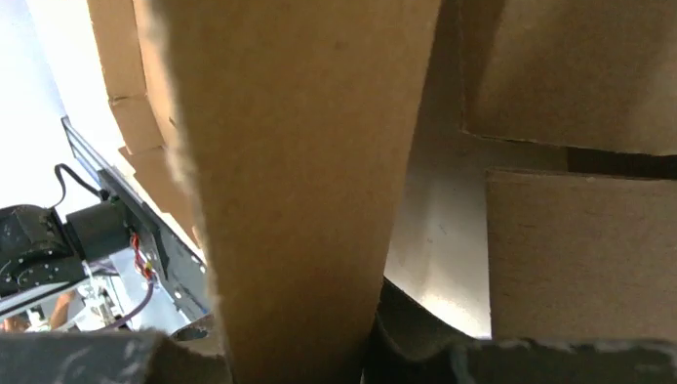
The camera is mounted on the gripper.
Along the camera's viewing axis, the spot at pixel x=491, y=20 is 0.069 m out.
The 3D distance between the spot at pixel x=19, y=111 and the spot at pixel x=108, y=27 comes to 0.514 m.
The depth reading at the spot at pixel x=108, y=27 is 0.270 m.
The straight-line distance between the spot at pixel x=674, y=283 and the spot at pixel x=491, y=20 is 0.049 m.
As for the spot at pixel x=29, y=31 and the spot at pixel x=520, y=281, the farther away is the spot at pixel x=29, y=31.
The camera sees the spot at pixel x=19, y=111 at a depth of 0.647 m.
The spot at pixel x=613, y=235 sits 0.065 m from the camera.
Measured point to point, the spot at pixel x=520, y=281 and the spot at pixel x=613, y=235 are 0.018 m apart.
